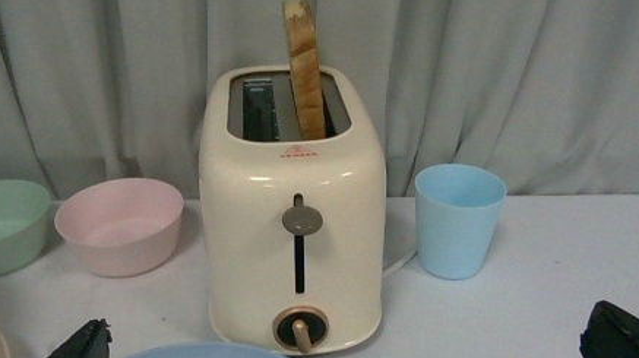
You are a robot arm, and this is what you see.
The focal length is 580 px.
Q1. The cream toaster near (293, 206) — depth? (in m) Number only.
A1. 0.354

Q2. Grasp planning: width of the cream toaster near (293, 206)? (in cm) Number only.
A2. 12.0

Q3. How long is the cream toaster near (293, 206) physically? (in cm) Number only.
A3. 19.3

